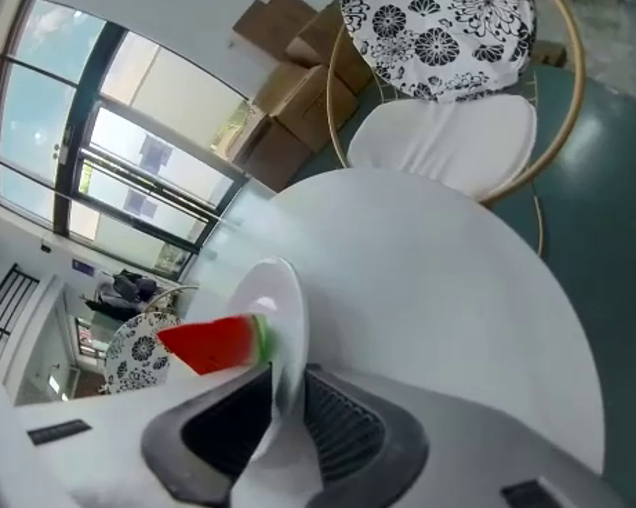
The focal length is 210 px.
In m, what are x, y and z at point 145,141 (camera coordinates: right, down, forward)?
(-2.159, -1.496, 1.955)

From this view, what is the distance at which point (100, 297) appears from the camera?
7.041ft

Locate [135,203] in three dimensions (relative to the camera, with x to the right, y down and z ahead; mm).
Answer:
(-2668, -786, 2361)

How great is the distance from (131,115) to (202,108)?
921mm

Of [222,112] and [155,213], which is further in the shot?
[155,213]

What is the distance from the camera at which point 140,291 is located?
2496mm

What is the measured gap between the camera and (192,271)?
308.0 centimetres

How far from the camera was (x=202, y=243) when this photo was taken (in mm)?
3186

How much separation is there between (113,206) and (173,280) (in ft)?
5.951

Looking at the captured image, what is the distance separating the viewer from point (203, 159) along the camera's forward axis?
2387 mm

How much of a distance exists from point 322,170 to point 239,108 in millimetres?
1721

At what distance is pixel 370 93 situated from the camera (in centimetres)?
148.6

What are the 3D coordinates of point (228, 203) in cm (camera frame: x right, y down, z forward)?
(-133.6, -77.4, 291.0)

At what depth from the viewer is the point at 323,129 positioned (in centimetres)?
152.1

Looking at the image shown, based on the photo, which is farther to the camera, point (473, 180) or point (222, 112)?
point (222, 112)

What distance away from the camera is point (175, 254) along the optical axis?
3174 mm

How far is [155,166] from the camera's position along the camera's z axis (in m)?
2.193

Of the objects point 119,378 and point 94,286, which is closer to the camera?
point 119,378

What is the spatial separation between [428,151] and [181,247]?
12.052 ft

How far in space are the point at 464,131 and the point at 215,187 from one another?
3.046m

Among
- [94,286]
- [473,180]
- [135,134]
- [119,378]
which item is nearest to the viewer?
[473,180]

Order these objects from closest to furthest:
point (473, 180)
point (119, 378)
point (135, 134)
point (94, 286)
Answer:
point (473, 180), point (119, 378), point (135, 134), point (94, 286)

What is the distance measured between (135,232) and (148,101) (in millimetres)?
2038
